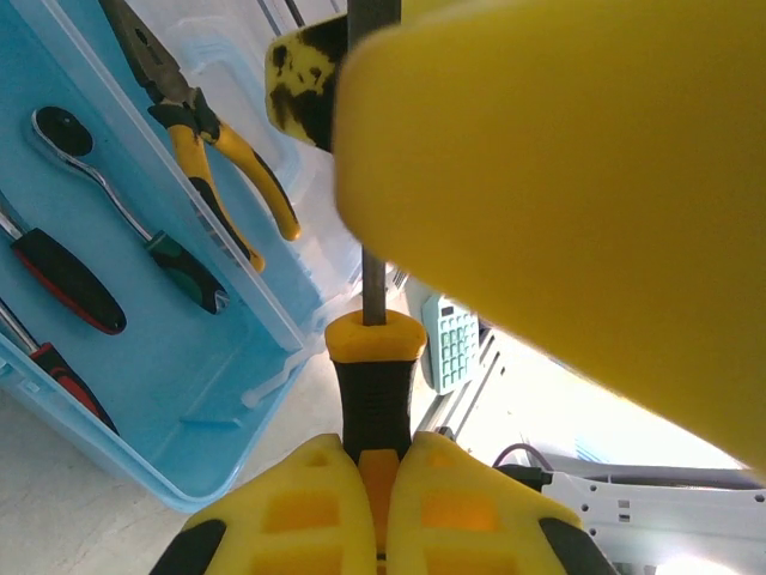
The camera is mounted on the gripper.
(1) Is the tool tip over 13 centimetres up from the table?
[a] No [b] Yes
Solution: [b] Yes
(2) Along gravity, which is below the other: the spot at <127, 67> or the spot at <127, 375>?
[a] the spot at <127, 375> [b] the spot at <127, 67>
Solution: [a] the spot at <127, 375>
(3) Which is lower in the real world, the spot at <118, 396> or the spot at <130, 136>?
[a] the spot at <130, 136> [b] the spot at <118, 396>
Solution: [b] the spot at <118, 396>
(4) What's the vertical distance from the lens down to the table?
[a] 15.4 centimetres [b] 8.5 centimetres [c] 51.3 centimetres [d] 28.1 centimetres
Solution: [d] 28.1 centimetres
